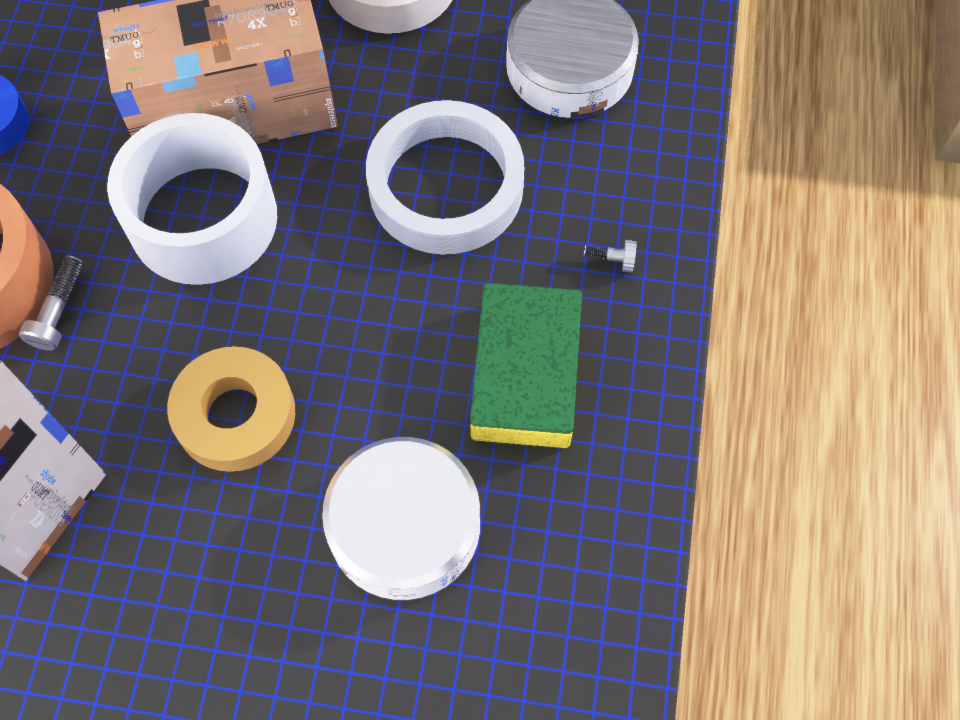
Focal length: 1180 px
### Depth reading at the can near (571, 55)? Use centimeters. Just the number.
75.3

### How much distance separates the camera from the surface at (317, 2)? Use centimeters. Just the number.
81.5

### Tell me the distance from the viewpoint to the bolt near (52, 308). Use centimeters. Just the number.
70.2

